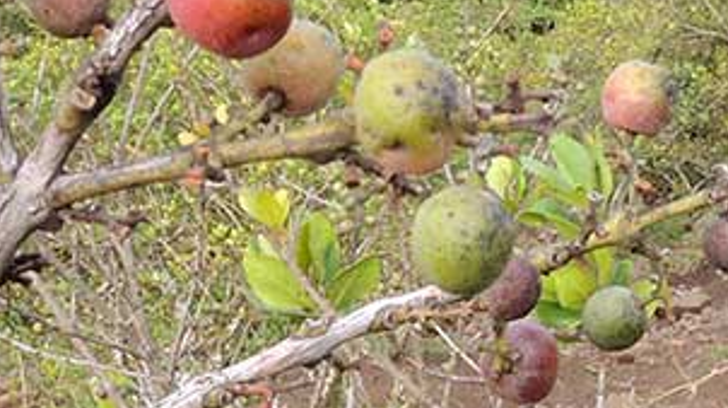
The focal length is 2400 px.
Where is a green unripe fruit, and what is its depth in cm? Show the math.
Pixel: (408, 109)
Edges: (396, 49), (418, 172)
Size in the image = sqrt((418 - 396)^2 + (172 - 49)^2) = 125 px
Actual size: about 2.1 cm
Distance from the camera = focal length * actual size / size in the image = 2400 * 2.1 / 125 = 40.3 cm
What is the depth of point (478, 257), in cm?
42.1
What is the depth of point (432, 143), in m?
0.396
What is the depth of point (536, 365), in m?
0.507
